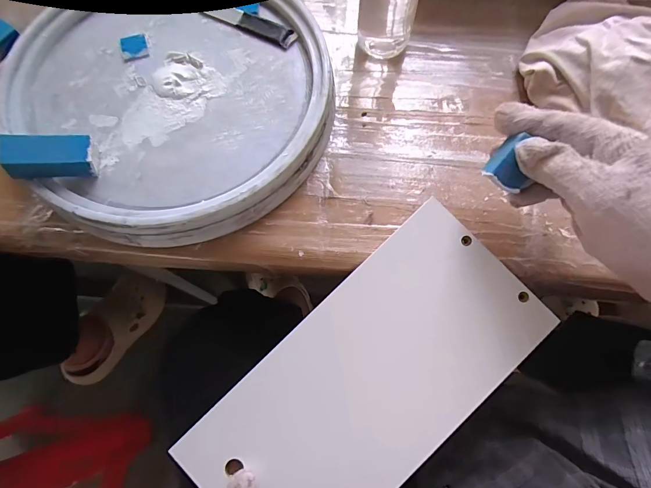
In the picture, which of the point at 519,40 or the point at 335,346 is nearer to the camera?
the point at 335,346

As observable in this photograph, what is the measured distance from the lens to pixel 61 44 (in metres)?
0.341

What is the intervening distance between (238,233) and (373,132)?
0.161 metres

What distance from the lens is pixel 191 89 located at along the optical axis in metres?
0.330

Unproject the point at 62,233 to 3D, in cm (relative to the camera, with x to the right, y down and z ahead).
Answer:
(-22.7, -0.9, 30.6)

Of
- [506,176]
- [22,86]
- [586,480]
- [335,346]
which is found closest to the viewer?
[506,176]

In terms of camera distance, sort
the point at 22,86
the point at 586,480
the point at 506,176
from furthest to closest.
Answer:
the point at 586,480 > the point at 22,86 > the point at 506,176

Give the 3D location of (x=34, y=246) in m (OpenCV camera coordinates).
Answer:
(-0.257, 0.002, 0.313)

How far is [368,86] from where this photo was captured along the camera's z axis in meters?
0.361

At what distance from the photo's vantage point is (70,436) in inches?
30.81

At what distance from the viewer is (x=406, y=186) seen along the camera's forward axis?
32.3 cm

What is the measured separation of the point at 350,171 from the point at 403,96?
0.104 m

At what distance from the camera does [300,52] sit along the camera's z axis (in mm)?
347

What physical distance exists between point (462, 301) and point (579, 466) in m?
0.275

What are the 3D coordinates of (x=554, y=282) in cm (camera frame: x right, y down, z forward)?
(19.6, 3.3, 30.4)

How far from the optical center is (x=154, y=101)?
1.072 ft

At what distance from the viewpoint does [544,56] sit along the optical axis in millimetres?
337

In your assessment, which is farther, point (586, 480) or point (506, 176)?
point (586, 480)

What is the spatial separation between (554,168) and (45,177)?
0.379 m

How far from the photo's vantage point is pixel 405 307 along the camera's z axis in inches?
11.65

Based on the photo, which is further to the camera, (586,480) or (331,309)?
(586,480)

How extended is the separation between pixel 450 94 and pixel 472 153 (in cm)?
7.0

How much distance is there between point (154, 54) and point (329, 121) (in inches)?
7.19
